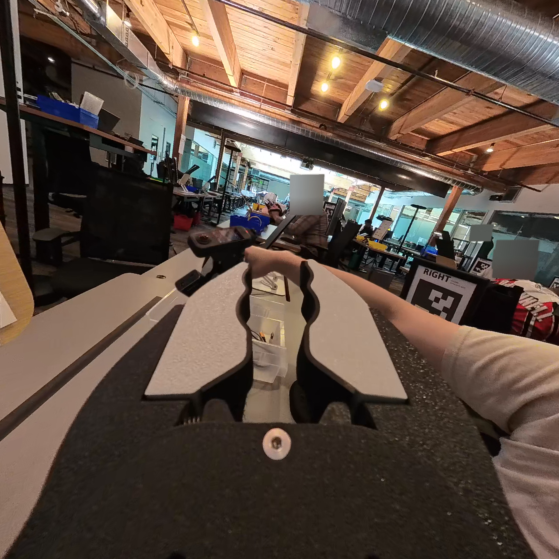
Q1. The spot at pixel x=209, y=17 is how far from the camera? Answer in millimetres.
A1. ~3182 millimetres

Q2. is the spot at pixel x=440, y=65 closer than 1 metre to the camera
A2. No

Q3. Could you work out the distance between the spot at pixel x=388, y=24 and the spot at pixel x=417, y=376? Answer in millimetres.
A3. ~2853 millimetres

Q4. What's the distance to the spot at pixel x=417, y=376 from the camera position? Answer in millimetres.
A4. ~68 millimetres

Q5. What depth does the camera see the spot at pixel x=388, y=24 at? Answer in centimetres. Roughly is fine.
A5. ~186 centimetres

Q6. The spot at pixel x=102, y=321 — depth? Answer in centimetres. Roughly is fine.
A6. ~54 centimetres

